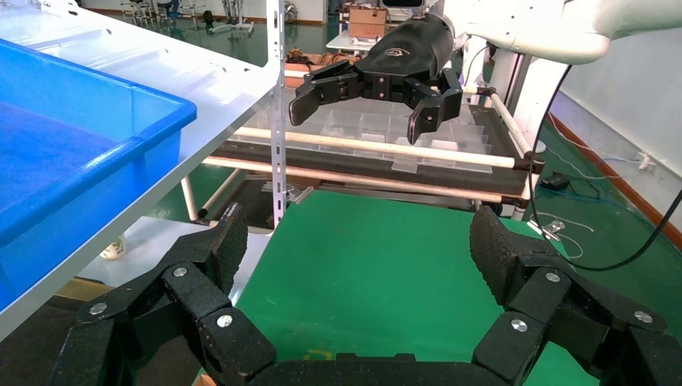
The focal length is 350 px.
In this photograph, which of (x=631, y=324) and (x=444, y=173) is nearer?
(x=631, y=324)

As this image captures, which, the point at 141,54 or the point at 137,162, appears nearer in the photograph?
the point at 137,162

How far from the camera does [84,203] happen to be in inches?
9.63

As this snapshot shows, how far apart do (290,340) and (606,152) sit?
2.786 metres

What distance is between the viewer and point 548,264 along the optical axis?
4.48 inches

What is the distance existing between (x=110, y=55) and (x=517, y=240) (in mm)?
675

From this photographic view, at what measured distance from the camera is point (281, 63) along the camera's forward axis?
59.0 centimetres

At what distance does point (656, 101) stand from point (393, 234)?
2326mm

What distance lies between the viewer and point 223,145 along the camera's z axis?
1.020m

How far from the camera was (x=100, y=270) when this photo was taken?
0.735 metres

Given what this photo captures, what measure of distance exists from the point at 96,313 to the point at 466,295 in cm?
60.4

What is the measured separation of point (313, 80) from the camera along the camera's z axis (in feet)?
1.060

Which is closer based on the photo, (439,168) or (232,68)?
(232,68)

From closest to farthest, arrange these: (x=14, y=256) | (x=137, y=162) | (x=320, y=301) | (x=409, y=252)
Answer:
(x=14, y=256) → (x=137, y=162) → (x=320, y=301) → (x=409, y=252)

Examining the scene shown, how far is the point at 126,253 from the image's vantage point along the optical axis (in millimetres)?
783

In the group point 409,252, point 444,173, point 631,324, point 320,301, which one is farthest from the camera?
point 444,173

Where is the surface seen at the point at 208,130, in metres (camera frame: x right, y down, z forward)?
(-0.166, -0.083, 0.436)

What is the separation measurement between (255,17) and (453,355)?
5472mm

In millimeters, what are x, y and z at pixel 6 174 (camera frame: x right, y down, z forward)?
(-295, -20, 306)

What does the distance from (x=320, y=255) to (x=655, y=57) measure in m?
2.613

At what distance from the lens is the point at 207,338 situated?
0.085m

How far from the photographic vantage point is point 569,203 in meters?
2.160

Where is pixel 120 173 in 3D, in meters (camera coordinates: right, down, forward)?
(-0.173, -0.019, 0.272)
